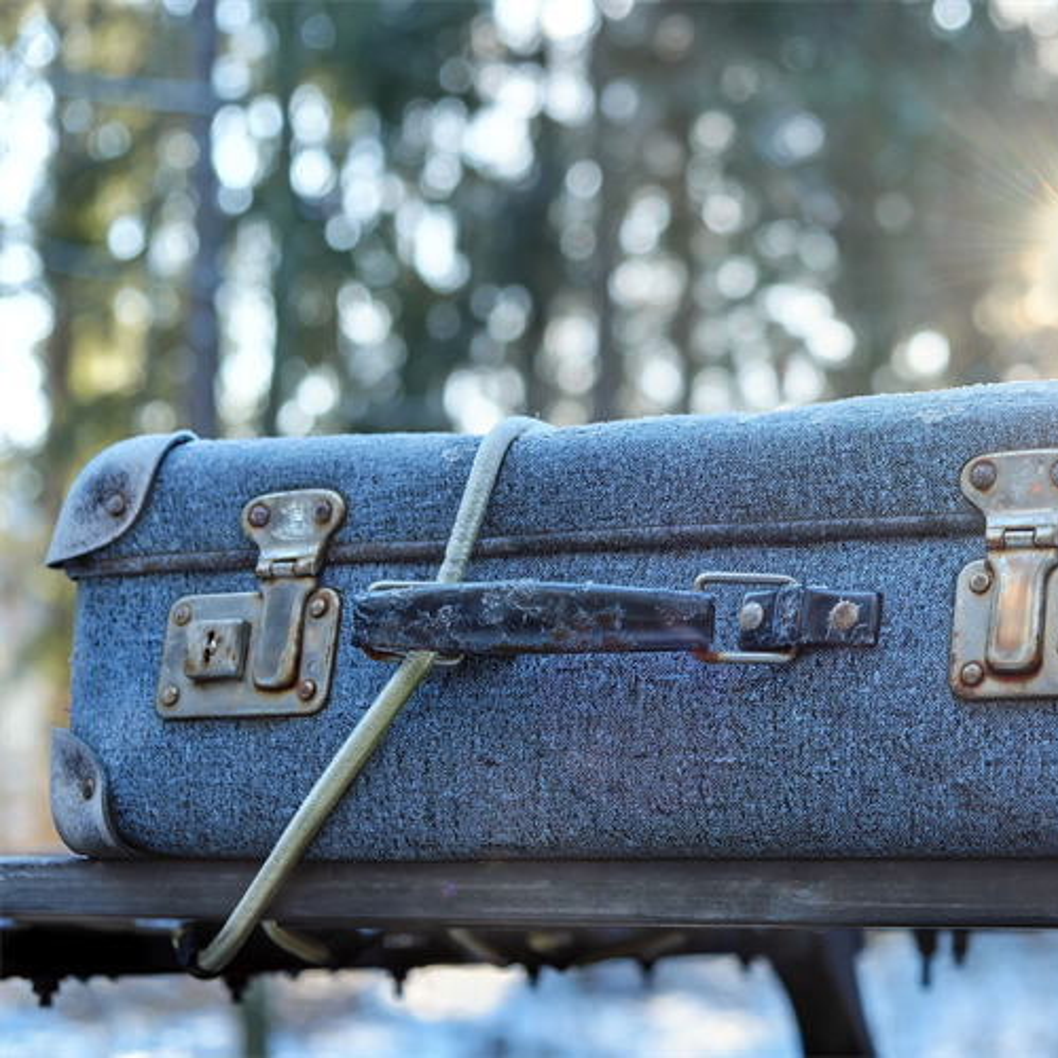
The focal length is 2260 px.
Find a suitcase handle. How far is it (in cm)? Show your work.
Pixel: (606, 618)
Endpoints: (352, 618), (881, 614)
Span in pixels = √((881 - 352)² + (618 - 614)²) = 529 px
Real span ≈ 15.3 cm
Depth = focal length · real span / span in pixels = 2260 · 15.3 / 529 = 65.4 cm
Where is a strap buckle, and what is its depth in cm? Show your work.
Pixel: (741, 616)
Endpoints: (731, 572), (752, 663)
Span in pixels = √((752 - 731)² + (663 - 572)²) = 93 px
Real span ≈ 2.8 cm
Depth = focal length · real span / span in pixels = 2260 · 2.8 / 93 = 68.0 cm
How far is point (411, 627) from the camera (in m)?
0.659
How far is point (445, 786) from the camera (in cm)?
71.3
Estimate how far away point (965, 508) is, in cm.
66.3
